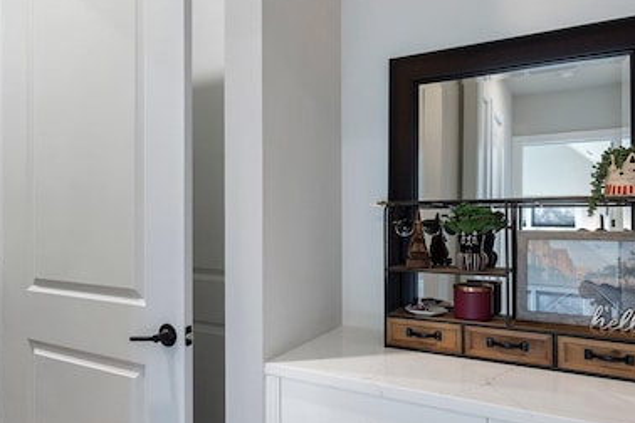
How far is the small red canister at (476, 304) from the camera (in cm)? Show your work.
Endpoints: (453, 302), (494, 302)
True size ≈ 10.7 cm
Size in pixels = 494 - 453 = 41 px
Focal length ≈ 540 px
Distance = focal length · true size / size in pixels = 540 · 10.7 / 41 = 140.9 cm
